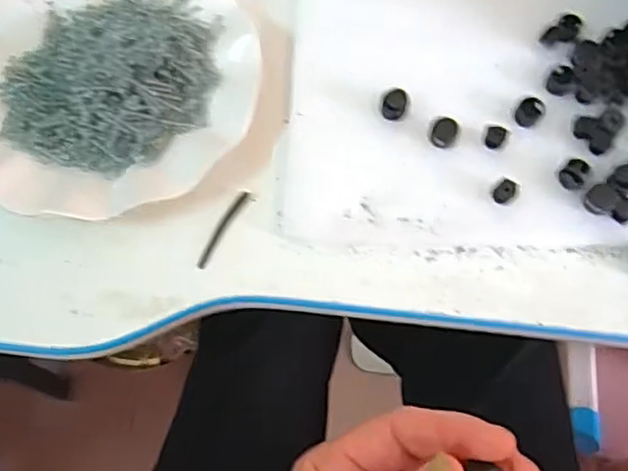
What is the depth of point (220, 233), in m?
0.371
